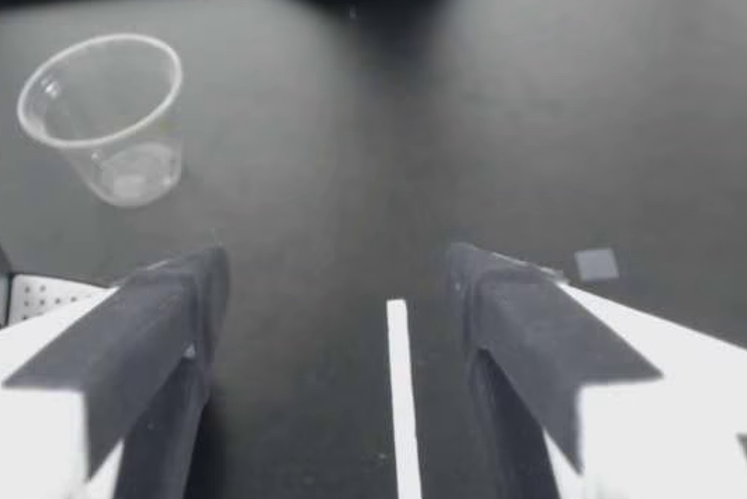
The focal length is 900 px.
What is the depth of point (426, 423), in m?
0.407
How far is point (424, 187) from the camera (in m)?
0.492
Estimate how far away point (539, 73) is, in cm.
53.3
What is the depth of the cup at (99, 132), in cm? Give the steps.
True size ≈ 9.2 cm
Endpoints: (99, 37), (99, 197)
Size in the image = 197 − 37 = 160 px
Distance from the camera = focal length × true size ÷ size in the image = 900 × 9.2 ÷ 160 = 51.8 cm
